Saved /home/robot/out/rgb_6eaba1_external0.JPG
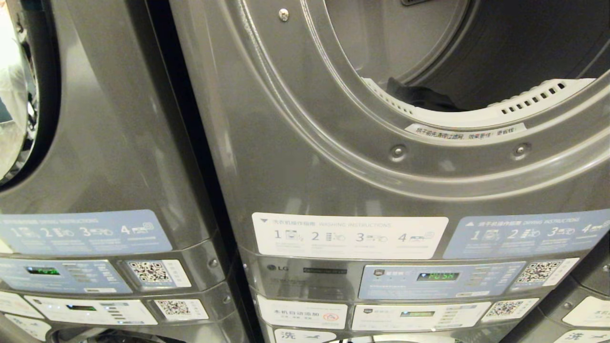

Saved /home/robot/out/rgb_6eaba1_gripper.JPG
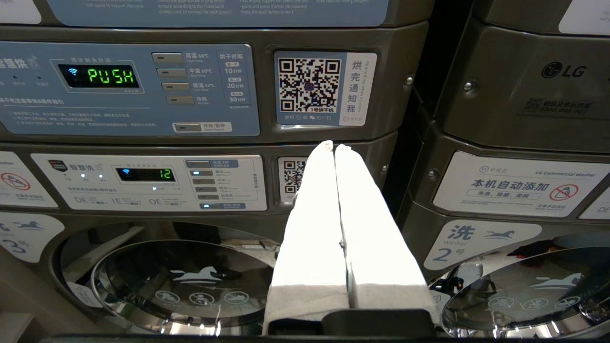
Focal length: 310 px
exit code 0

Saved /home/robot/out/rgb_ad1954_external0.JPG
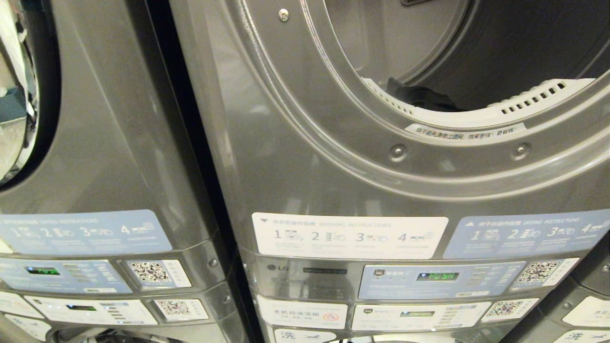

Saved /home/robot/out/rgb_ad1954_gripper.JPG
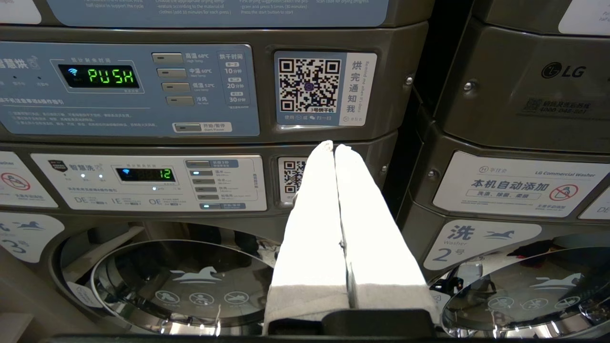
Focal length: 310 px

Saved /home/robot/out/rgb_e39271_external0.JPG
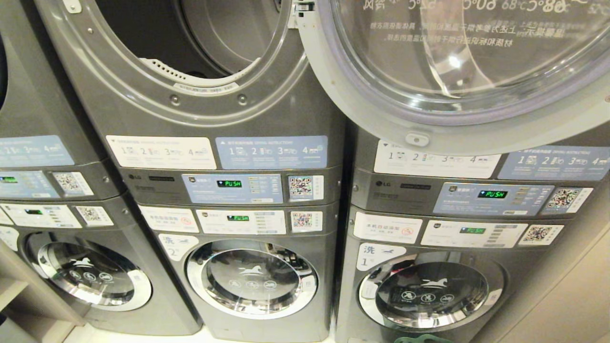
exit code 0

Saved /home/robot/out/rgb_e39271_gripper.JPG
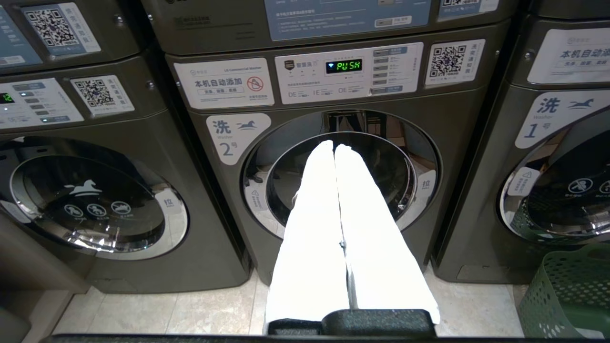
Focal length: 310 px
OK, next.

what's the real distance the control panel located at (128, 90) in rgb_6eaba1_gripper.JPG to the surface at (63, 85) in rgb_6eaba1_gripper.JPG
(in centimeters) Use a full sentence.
Going straight from the control panel located at (128, 90) in rgb_6eaba1_gripper.JPG to the surface at (63, 85) in rgb_6eaba1_gripper.JPG covers 6.5 centimetres.
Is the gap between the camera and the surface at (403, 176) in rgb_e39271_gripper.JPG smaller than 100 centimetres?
yes
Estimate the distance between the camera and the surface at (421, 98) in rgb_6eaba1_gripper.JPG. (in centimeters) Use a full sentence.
The surface at (421, 98) in rgb_6eaba1_gripper.JPG sits 42.0 centimetres from the camera.
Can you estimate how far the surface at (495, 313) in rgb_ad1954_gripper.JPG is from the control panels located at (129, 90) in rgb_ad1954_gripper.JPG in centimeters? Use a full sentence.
A straight line from the control panels located at (129, 90) in rgb_ad1954_gripper.JPG to the surface at (495, 313) in rgb_ad1954_gripper.JPG would be 85.5 centimetres long.
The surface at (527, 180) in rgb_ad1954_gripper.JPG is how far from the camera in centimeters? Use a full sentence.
The camera sees the surface at (527, 180) in rgb_ad1954_gripper.JPG at a depth of 41.2 centimetres.
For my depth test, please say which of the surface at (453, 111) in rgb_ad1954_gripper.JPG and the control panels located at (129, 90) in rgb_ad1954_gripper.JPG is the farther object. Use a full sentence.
Seen from the camera, of the surface at (453, 111) in rgb_ad1954_gripper.JPG and the control panels located at (129, 90) in rgb_ad1954_gripper.JPG the further one is the surface at (453, 111) in rgb_ad1954_gripper.JPG.
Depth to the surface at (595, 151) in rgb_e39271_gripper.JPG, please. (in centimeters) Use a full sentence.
The distance from the camera to the surface at (595, 151) in rgb_e39271_gripper.JPG is 75.1 centimetres.
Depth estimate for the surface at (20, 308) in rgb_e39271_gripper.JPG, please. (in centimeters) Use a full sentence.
In camera coordinates, the surface at (20, 308) in rgb_e39271_gripper.JPG has a depth of 130.0 centimetres.
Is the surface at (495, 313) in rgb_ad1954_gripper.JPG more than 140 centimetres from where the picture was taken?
no
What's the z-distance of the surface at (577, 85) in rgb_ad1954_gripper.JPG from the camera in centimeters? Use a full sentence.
The distance between the lens and the surface at (577, 85) in rgb_ad1954_gripper.JPG is 31.6 centimetres.
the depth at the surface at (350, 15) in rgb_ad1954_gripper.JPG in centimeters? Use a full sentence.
As far as I can tell, the surface at (350, 15) in rgb_ad1954_gripper.JPG is 27.5 centimetres from the camera.
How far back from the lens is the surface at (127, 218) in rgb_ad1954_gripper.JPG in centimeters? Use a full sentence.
Measured from the camera, the surface at (127, 218) in rgb_ad1954_gripper.JPG is 46.5 centimetres away.
